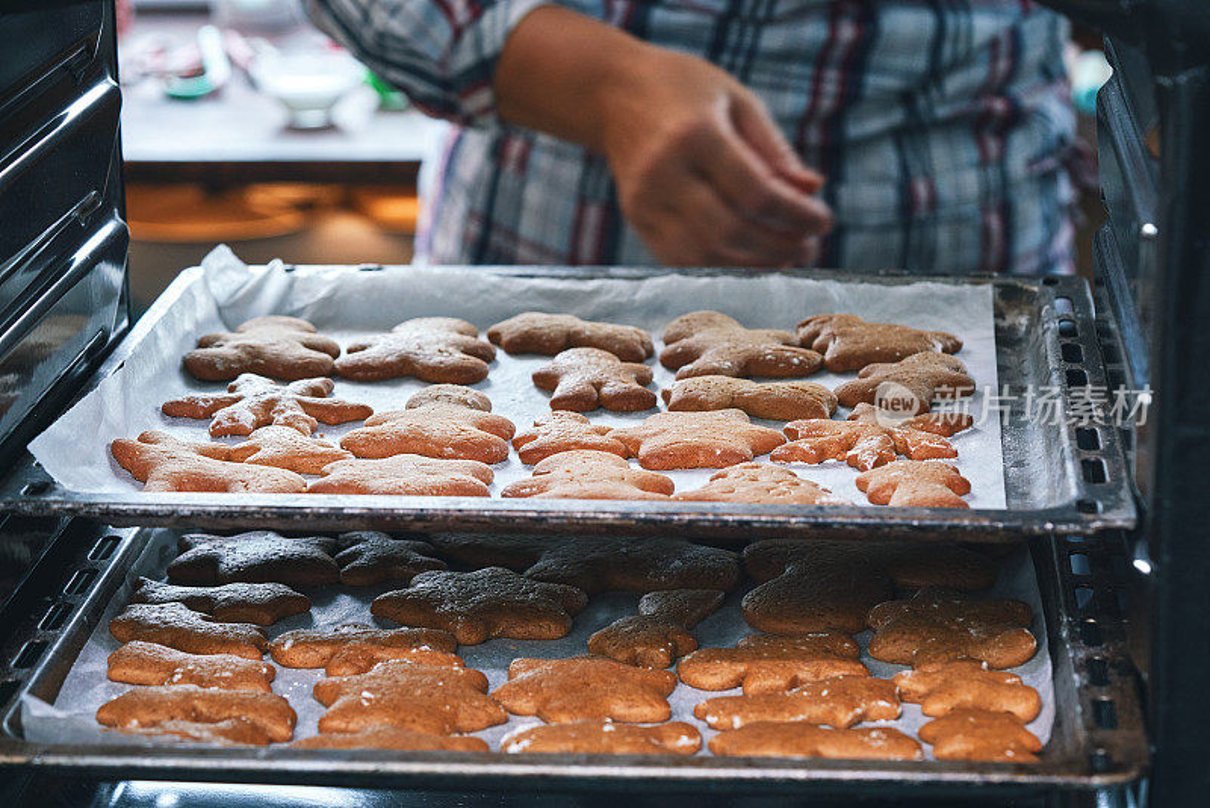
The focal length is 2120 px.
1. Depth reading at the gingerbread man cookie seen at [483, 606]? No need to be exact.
84 cm
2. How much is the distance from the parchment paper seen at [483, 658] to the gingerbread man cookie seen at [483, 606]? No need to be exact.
3 cm
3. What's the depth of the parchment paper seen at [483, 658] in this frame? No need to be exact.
82 cm
